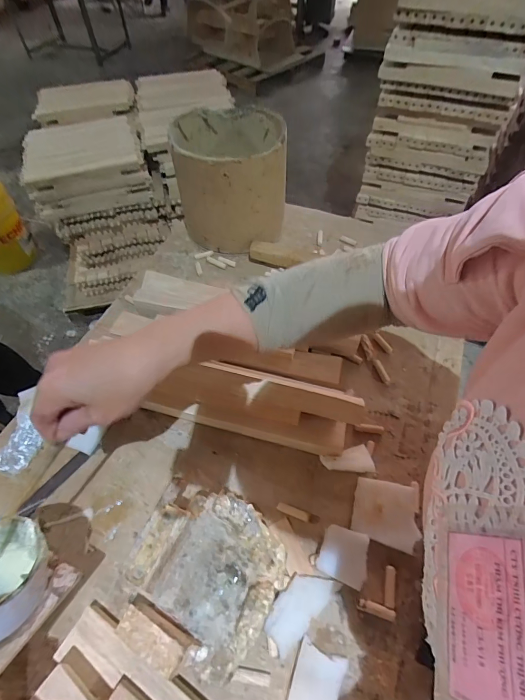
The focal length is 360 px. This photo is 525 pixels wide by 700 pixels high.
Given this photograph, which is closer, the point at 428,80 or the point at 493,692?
the point at 493,692

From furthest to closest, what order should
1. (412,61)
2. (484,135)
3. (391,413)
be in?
(484,135)
(412,61)
(391,413)

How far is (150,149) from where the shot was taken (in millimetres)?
1348

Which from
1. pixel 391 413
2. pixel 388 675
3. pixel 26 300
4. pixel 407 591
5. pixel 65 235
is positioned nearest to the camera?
pixel 388 675

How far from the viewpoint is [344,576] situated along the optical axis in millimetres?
395

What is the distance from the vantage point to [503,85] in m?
1.07

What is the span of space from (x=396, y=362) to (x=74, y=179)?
130.4 cm

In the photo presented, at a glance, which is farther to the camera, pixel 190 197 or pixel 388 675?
pixel 190 197

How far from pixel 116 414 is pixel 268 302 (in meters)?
0.15

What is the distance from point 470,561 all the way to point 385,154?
1434 mm

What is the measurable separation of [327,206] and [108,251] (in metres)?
1.72

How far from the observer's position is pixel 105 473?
482mm

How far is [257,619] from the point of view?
27.7 centimetres

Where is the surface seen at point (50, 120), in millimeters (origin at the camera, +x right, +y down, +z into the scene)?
(-963, -1043, 1623)

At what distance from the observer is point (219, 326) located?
0.911 feet

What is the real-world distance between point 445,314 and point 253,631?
0.922ft

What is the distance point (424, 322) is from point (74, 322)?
177.6cm

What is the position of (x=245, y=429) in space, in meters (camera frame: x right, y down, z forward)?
(-0.024, 0.108, 0.487)

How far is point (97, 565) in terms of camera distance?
0.42 m

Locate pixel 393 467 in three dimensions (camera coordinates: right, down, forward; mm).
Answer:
(176, 158, 481)

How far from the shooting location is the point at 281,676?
361 mm

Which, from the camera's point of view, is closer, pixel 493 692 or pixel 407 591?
pixel 493 692

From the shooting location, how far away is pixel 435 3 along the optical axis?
1.02 m
